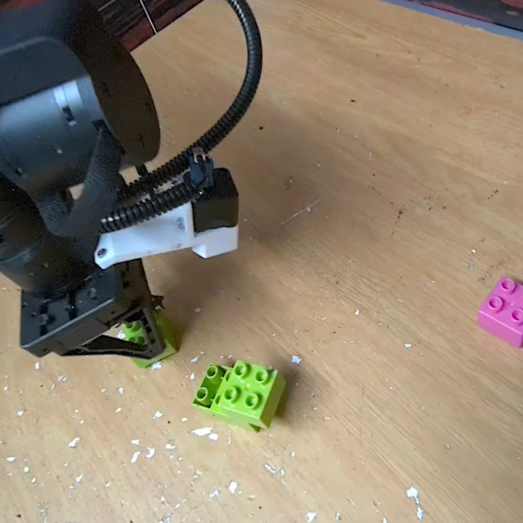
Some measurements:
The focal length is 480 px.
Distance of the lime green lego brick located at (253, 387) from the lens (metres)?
0.311 metres
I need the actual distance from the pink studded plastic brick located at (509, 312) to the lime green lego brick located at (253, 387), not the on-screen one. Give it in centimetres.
17.2 centimetres
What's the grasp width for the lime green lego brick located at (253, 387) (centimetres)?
3.9 centimetres
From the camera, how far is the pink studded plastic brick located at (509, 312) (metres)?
0.312 metres
